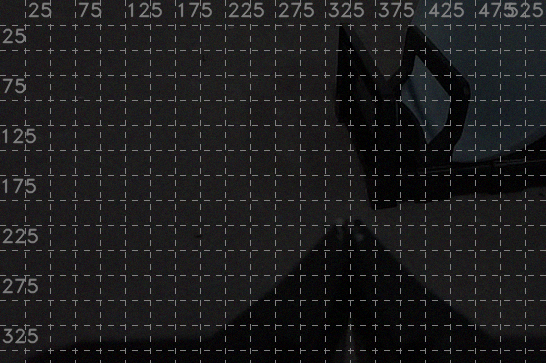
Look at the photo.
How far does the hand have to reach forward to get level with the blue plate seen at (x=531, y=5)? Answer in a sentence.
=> I'd say 9.4 inches.
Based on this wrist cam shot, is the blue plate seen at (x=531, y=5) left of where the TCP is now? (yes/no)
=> no
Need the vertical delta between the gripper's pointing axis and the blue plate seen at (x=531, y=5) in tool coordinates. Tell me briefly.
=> Roughly 1.1 inches up.
